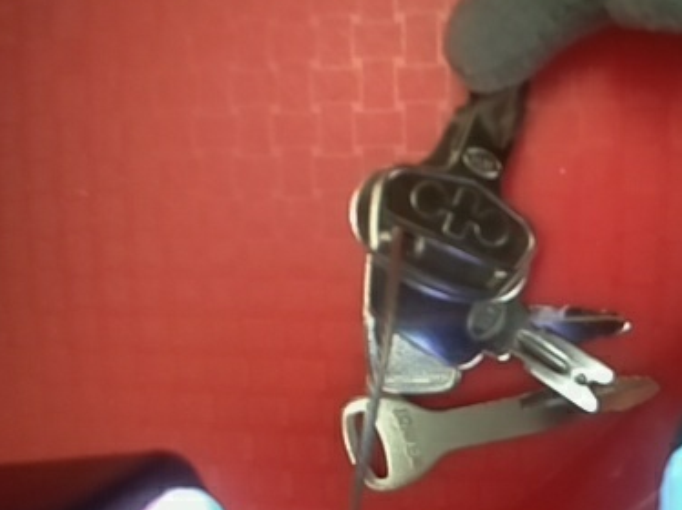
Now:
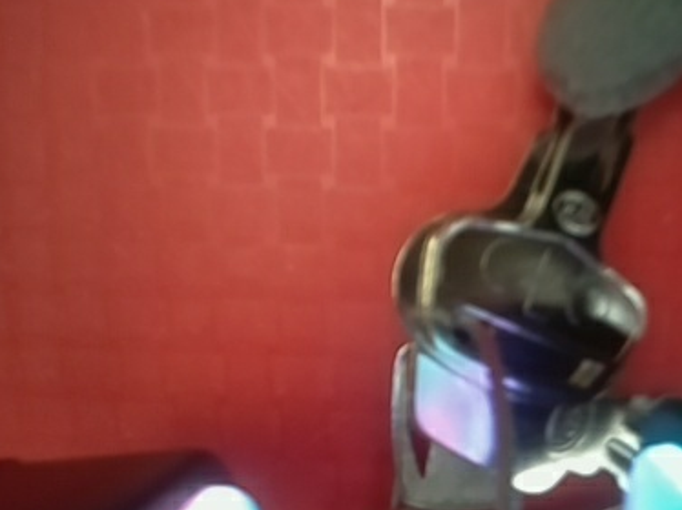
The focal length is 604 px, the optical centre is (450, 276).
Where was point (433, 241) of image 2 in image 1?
[378, 183]
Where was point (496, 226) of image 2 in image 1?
[423, 172]
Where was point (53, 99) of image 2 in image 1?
[125, 99]
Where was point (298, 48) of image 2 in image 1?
[293, 56]
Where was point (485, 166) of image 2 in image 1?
[427, 135]
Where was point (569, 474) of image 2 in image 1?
[486, 357]
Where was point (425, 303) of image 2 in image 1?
[373, 226]
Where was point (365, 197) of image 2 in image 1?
[342, 161]
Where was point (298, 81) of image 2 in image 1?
[293, 79]
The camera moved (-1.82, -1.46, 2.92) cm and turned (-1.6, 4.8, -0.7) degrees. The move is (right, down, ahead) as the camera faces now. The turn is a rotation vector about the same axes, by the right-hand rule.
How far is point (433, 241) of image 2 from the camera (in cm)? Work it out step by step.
Same point in image 1: (378, 183)
Lens distortion: small
Without the rotation = (378, 183) rotated by (1.6, -4.8, 0.7) degrees = (327, 163)
Parallax in x = 327 - 433 = -106 px
Pixels from centre = 327 - 450 = -123 px
Depth = (focal length * move right - pixels from centre * move ahead) / parallax = (604 * (-1.82) - (-123) * 2.92) / (-106) = (-1099.28 - (-359.16)) / (-106) = -740.12 / (-106) = 7.0 cm
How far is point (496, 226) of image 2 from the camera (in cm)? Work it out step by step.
Same point in image 1: (423, 172)
Lens distortion: small
Without the rotation = (423, 172) rotated by (1.6, -4.8, 0.7) degrees = (373, 153)
Parallax in x = 373 - 496 = -123 px
Pixels from centre = 373 - 450 = -77 px
Depth = (focal length * move right - pixels from centre * move ahead) / parallax = (604 * (-1.82) - (-77) * 2.92) / (-123) = (-1099.28 - (-224.84)) / (-123) = -874.44 / (-123) = 7.1 cm
